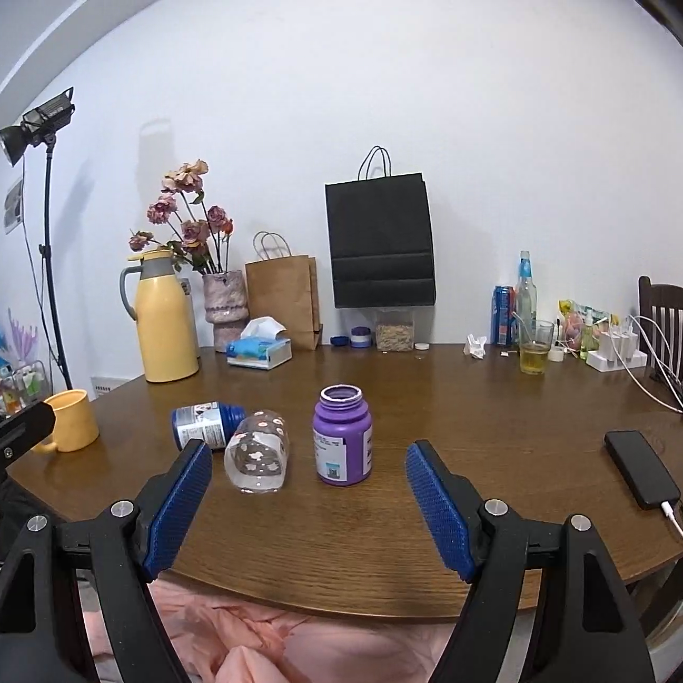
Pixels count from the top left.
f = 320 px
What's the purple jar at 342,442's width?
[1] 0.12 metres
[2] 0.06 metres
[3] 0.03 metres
2
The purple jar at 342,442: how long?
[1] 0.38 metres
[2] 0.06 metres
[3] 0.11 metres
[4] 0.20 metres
3
